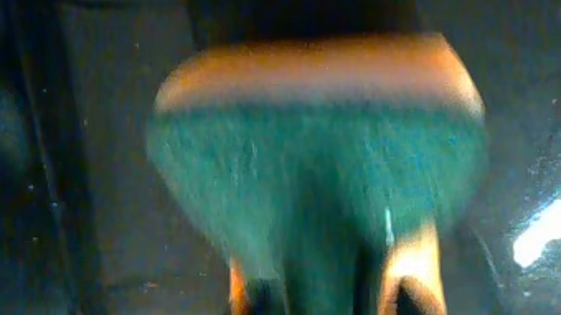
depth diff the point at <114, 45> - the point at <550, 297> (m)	-0.036
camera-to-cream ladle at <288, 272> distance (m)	No cream ladle visible
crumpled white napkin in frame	No
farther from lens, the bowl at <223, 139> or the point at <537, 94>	Not found
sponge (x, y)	<322, 175>
